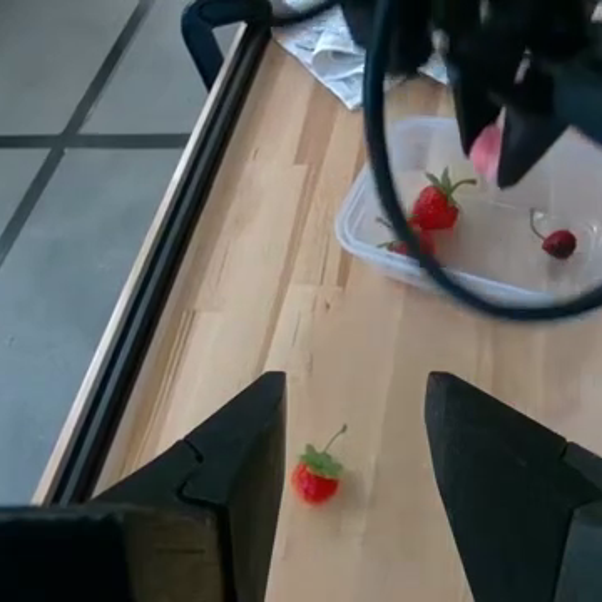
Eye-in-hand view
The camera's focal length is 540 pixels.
Estimate how much forward motion is left before the fingertips draw level with the small red strawberry near (318, 470).
170 millimetres.
To line the hand up with the small red strawberry near (318, 470), how far left or right, and how far up or down?
10 millimetres left, 144 millimetres down.
